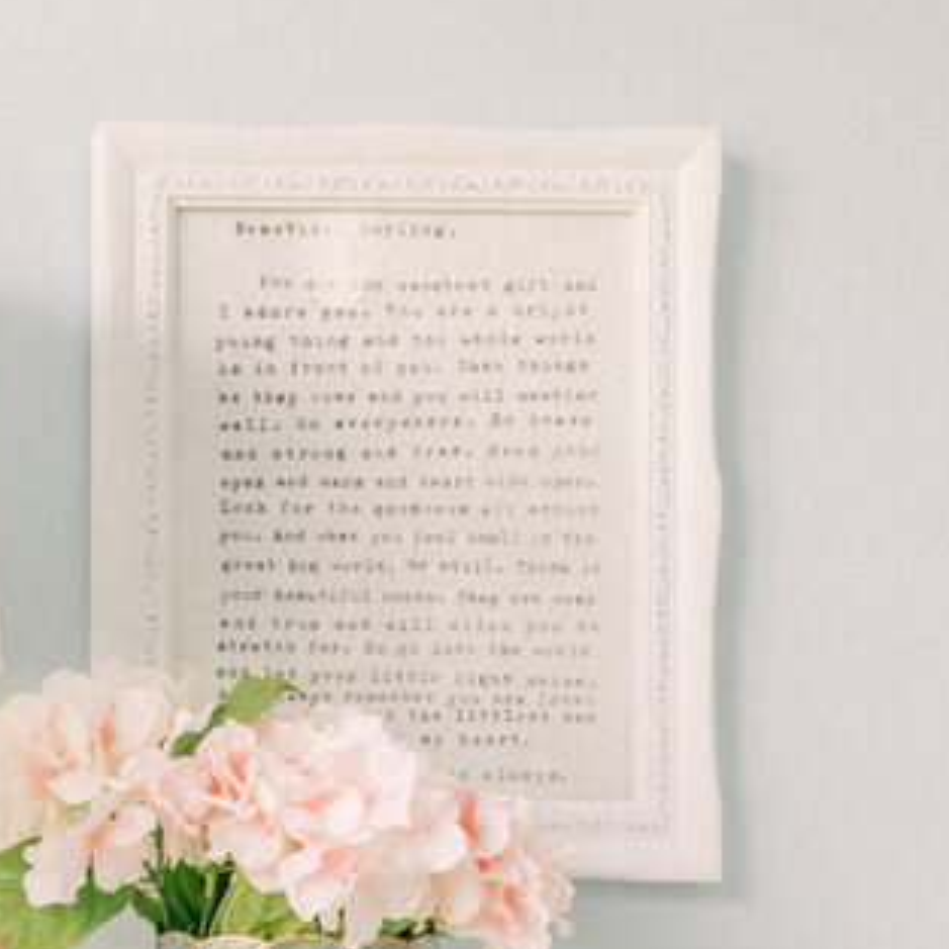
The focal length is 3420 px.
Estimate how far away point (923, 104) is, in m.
1.622
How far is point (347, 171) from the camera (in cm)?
160.0
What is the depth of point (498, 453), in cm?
161.0
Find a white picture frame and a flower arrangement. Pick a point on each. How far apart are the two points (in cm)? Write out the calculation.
White picture frame: at (425, 450), depth: about 160.9 cm
Flower arrangement: at (231, 826), depth: about 141.4 cm
Difference in the image plane: about 21.1 cm
Depth difference = 160.9 - 141.4 = 19.5 cm
Straight-line distance = sqrt(difference in the image plane^2 + depth difference^2) = sqrt(21.1^2 + 19.5^2) = 28.7 cm
